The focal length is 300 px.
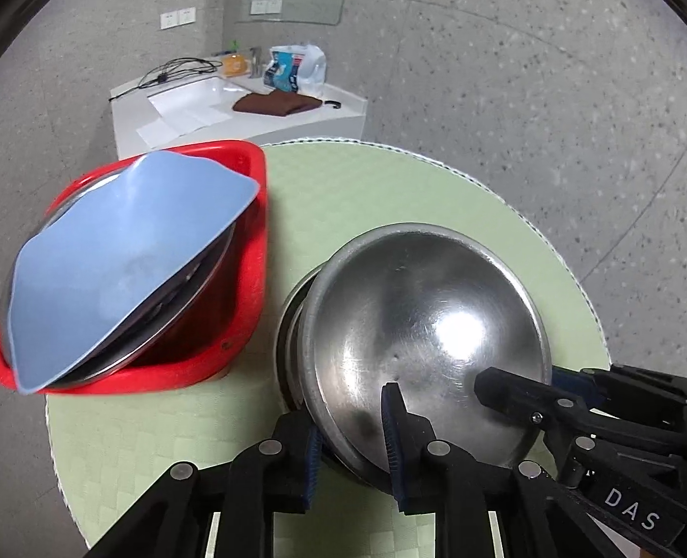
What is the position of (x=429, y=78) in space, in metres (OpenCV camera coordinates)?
(0.176, -0.433, 0.523)

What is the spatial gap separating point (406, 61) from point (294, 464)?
0.730 meters

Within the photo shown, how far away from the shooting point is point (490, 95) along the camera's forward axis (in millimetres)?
443

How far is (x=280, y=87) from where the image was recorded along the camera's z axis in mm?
766

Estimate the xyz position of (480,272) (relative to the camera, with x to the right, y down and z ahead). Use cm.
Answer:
(8.1, -0.5, 16.9)

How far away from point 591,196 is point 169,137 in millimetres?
878

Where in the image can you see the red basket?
[250,247]

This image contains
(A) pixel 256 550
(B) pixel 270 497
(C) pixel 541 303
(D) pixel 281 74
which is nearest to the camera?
(A) pixel 256 550

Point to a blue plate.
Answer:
[125, 262]

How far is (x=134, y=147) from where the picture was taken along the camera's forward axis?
0.559 metres

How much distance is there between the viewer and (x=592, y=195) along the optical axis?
1.222 ft

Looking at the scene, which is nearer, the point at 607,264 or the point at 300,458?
the point at 300,458

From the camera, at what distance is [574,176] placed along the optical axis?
15.30 inches

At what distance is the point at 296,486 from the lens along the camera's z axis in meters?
0.064

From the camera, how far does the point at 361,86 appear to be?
2.223ft

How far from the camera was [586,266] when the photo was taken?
43.3 centimetres

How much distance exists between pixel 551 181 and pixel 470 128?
19.0 centimetres

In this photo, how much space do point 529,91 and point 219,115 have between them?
2.339 feet

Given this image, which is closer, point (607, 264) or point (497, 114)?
point (607, 264)
